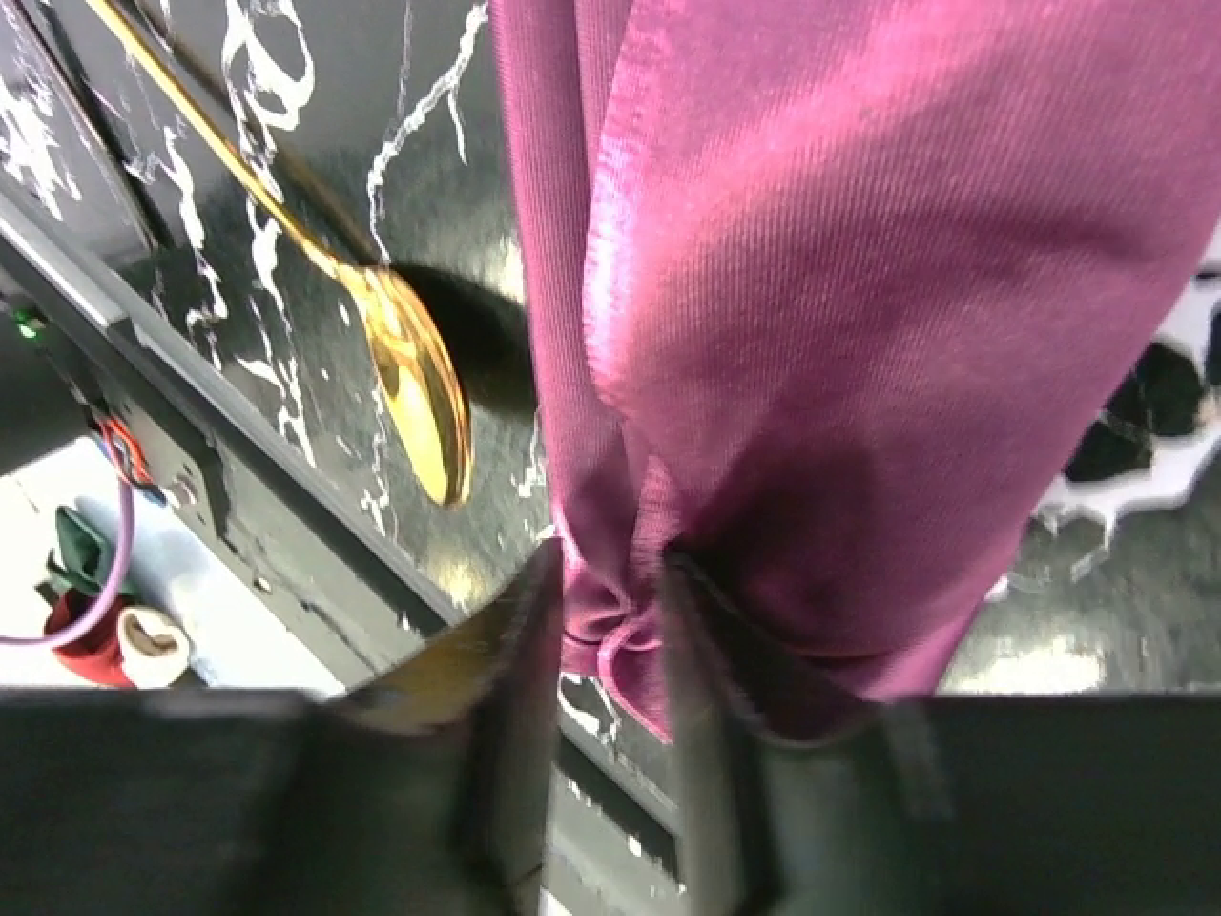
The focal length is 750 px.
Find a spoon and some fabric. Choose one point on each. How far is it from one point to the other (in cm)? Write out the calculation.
Spoon: at (416, 376), depth ≈ 15.2 cm
Fabric: at (853, 249), depth ≈ 8.6 cm
Offset across the image ≈ 6.8 cm
Depth offset = 15.2 − 8.6 = 6.6 cm
Total distance = √(offset across the image² + depth offset²) = √(6.8² + 6.6²) = 9.5 cm
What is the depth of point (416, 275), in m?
0.156
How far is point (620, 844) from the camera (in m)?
0.260
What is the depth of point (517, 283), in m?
0.139
